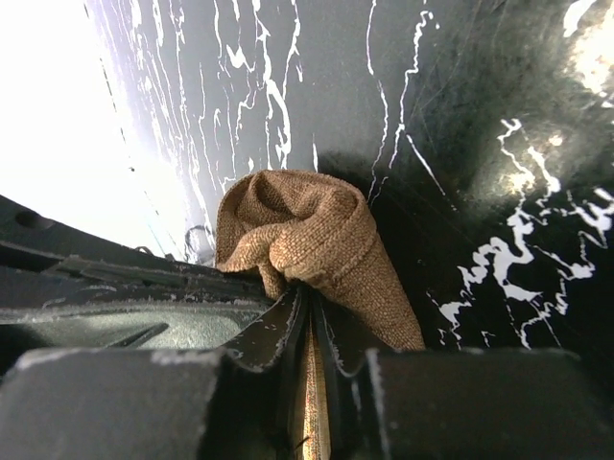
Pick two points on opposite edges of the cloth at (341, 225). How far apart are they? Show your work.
Real size ≈ 3.1 cm
Edge pixels: (316, 289), (357, 188)
Size in the image = √((357 - 316)² + (289 - 188)²) = 109 px
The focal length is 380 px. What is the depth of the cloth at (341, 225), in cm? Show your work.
Depth = focal length × real size / size in the image = 380 × 3.1 / 109 = 10.8 cm
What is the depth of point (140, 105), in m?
0.359
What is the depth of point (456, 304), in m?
0.100
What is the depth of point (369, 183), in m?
0.112
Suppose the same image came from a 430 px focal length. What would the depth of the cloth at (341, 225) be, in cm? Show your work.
Depth = focal length × real size / size in the image = 430 × 3.1 / 109 = 12.2 cm
